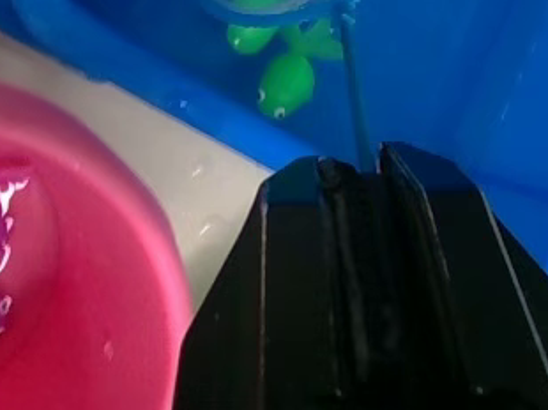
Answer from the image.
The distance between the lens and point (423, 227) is 6.7 cm.
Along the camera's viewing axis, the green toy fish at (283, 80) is 21.5 cm out.
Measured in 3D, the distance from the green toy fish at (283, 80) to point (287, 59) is 0.7 cm.
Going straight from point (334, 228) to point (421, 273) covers 1.1 cm.
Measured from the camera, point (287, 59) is 21.5 cm away.
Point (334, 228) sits 7.2 cm from the camera.
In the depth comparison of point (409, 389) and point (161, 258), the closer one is point (409, 389).
